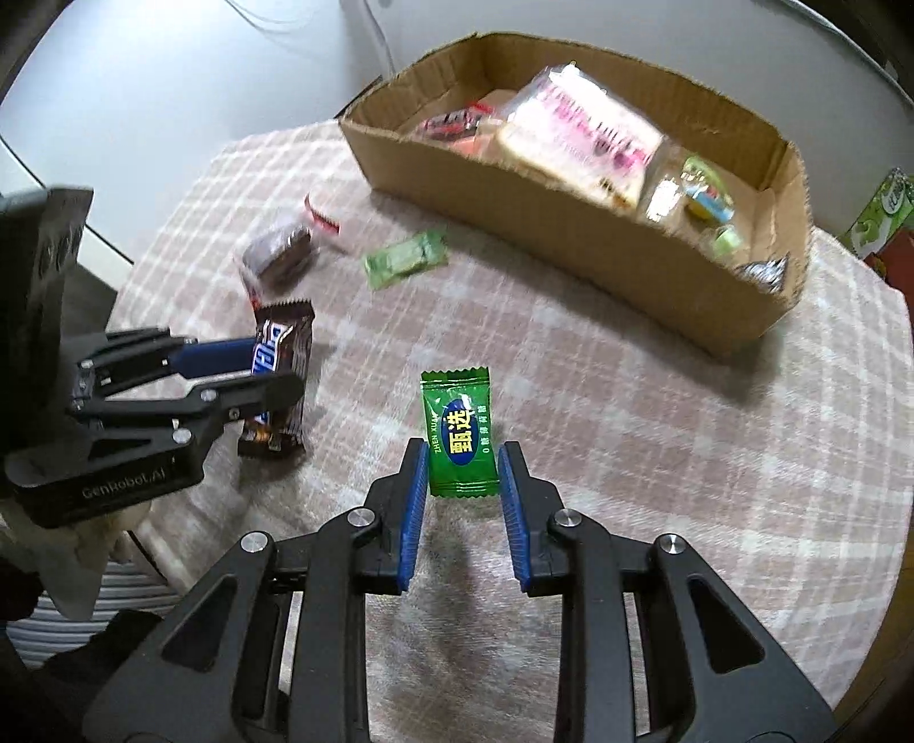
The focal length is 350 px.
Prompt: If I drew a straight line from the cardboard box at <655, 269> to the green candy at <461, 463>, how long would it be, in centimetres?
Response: 10.6

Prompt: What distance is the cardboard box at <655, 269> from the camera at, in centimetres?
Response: 12.3

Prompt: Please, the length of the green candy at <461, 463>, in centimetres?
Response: 4.5

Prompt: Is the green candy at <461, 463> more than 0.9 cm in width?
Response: yes

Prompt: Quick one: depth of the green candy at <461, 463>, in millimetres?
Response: 116

